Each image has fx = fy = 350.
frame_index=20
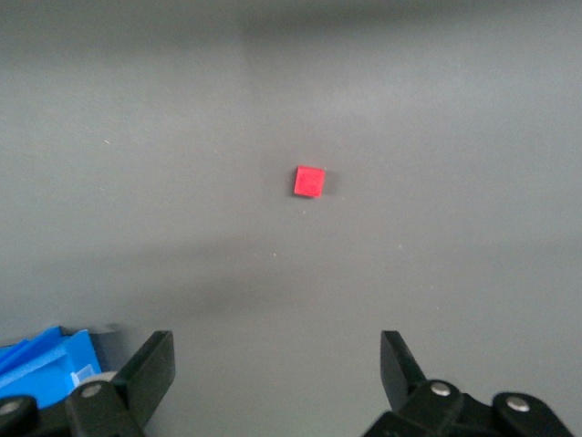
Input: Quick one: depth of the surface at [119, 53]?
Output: 472 mm
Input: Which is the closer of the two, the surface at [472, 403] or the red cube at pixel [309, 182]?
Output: the surface at [472, 403]
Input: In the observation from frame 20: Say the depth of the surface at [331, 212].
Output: 513 mm
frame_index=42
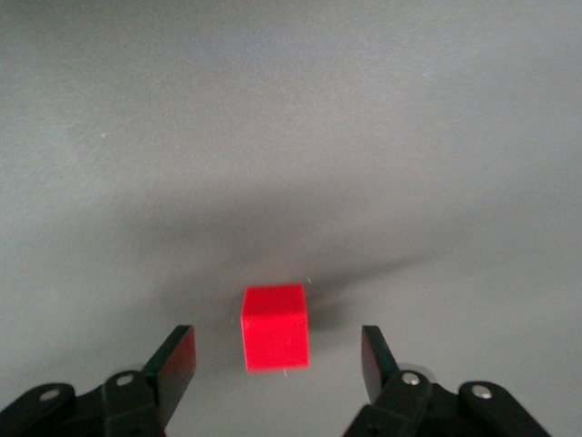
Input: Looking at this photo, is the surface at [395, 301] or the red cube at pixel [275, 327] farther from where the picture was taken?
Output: the surface at [395, 301]
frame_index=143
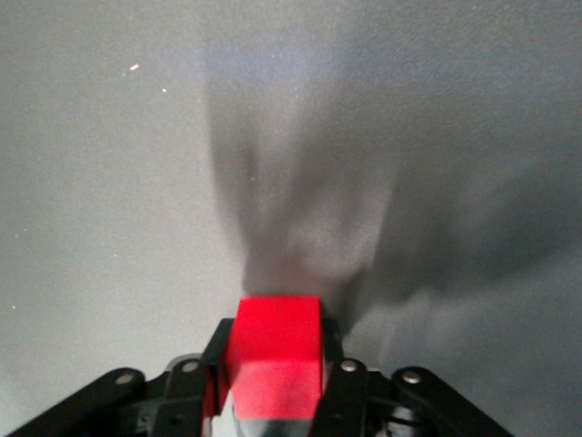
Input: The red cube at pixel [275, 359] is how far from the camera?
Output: 126 mm
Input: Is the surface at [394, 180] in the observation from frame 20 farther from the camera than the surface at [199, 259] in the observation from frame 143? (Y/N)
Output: Y
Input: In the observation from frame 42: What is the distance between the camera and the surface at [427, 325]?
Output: 217 mm
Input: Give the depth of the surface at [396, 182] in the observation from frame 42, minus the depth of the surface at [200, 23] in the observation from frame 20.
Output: -269 mm
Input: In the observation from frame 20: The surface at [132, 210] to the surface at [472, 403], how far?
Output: 506 mm
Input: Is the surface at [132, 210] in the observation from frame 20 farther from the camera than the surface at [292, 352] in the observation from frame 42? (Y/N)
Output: Y
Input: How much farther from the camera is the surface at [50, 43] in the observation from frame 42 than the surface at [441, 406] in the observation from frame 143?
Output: 76 mm
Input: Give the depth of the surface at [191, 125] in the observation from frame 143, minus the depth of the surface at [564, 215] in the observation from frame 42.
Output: -76 mm
